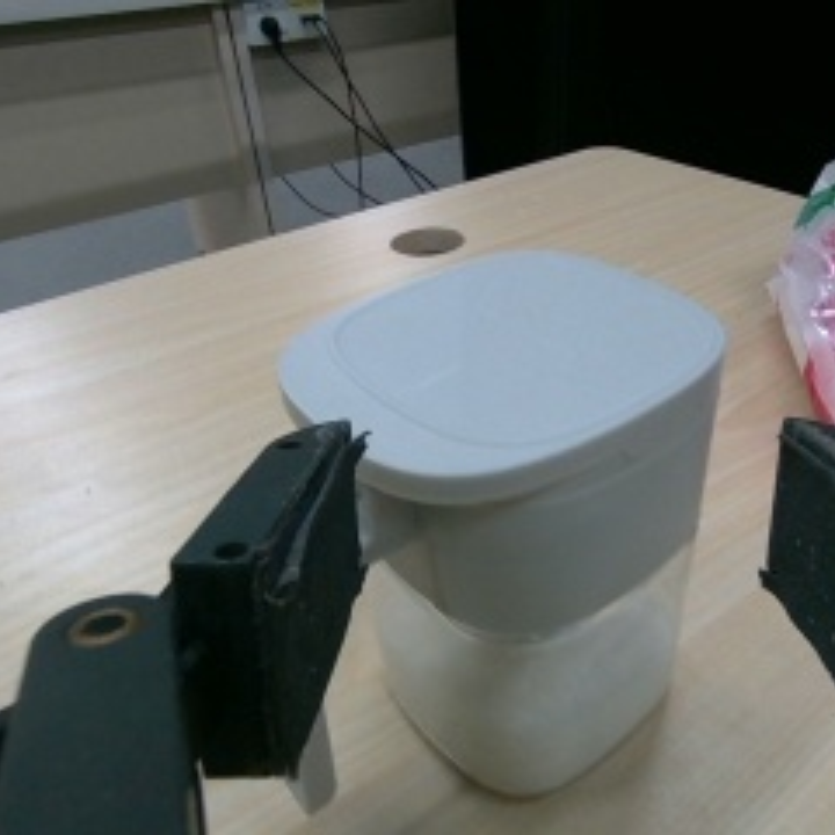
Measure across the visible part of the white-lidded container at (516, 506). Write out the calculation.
Actual size ≈ 13.0 cm
Opposite edges: (466, 261), (634, 729)
Size in the image = √((634 - 466)² + (729 - 261)²) = 497 px
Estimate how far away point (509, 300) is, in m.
0.18
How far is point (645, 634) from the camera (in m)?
0.18
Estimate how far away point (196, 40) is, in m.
1.46
